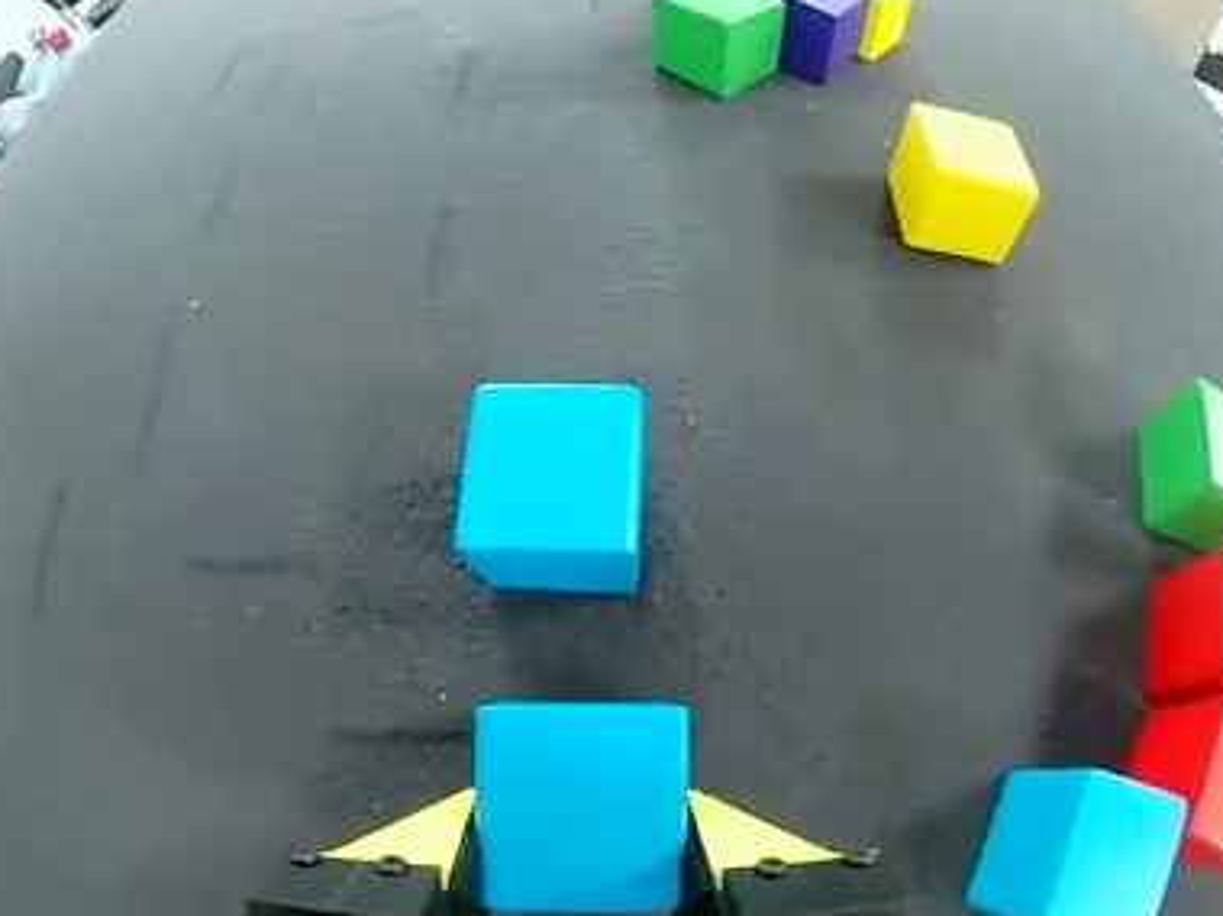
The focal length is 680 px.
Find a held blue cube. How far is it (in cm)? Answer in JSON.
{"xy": [576, 801], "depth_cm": 9.2}
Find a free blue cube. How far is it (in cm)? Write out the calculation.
Location: (556, 488)
Edges: (459, 490), (643, 490)
Size in pixels = 643 − 459 = 184 px
True size ≈ 3.1 cm
Depth = focal length × true size / size in pixels = 680 × 3.1 / 184 = 11.5 cm
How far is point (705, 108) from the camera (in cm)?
17.9
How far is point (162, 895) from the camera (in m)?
0.122
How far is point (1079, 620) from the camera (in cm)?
12.5
